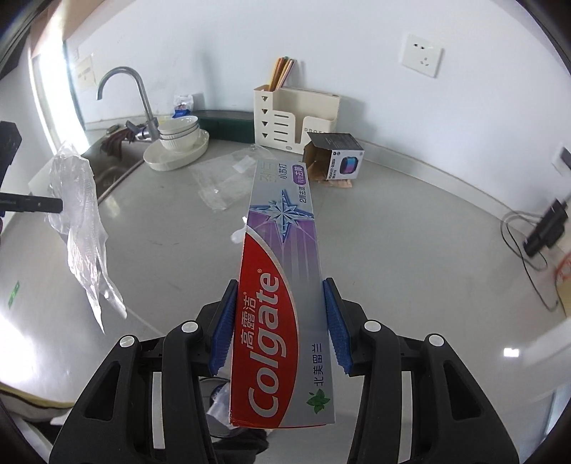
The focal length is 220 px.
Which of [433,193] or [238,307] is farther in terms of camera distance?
[433,193]

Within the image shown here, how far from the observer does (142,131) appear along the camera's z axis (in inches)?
22.86

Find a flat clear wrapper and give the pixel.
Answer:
(228, 178)

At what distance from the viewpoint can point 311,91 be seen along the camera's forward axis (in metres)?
0.457

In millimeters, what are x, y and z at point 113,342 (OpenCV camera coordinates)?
(-274, 173, 238)

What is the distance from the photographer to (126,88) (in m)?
0.641

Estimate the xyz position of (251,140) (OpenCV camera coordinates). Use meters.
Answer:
(-0.096, -0.264, 0.579)

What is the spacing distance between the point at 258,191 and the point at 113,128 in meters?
1.203

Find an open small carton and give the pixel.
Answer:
[332, 157]

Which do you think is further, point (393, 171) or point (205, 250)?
point (393, 171)

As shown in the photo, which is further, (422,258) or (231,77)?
(231,77)

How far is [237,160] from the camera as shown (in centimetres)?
53.3

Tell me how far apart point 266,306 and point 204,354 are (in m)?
0.040

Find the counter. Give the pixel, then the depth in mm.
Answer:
(392, 250), 374 mm

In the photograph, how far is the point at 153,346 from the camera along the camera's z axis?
66 millimetres

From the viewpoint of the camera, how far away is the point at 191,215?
16.14 inches

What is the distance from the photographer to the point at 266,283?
0.107 meters

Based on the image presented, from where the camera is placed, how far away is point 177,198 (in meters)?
0.438

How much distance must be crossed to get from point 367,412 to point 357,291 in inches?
11.82

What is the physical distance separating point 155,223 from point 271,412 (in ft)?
1.397
